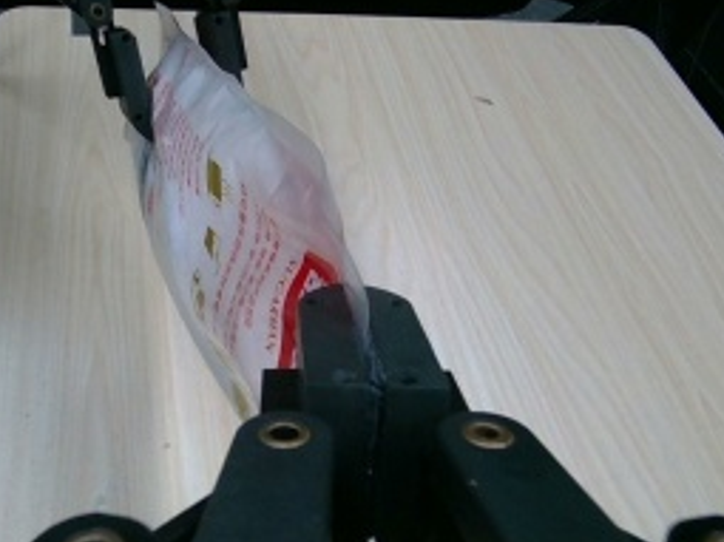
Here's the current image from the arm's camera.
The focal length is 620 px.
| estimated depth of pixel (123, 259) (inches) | 14.1 |
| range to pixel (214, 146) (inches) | 6.6 |
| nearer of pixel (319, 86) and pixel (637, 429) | pixel (637, 429) |
